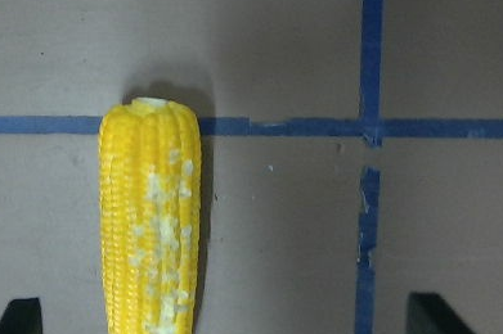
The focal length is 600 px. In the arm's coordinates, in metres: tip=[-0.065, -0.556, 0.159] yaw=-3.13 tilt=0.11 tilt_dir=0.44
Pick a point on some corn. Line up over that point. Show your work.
Corn: at (148, 135)
Spot straight below the gripper: (227, 154)
Gap right in the image ≈ -0.036 m
Gap up in the image ≈ 0.021 m
Image right, in the arm's axes = (cos(yaw), sin(yaw)) = (cos(-3.13), sin(-3.13)) = (-1.000, -0.012)
Image up, in the arm's axes = (-sin(yaw), cos(yaw)) = (0.012, -1.000)
Move = gap right · image right + gap up · image up = -0.036 · (-1.000, -0.012) + 0.021 · (0.012, -1.000) = (0.036, -0.021) m
Goal = tip + move = (-0.065, -0.556) + (0.036, -0.021) = (-0.029, -0.577) m
Length of the move = √(0.036² + (-0.021)²) = 0.042 m
Lined up to begin with (within 0.02 m)? 0.042 ≥ 0.02, so no
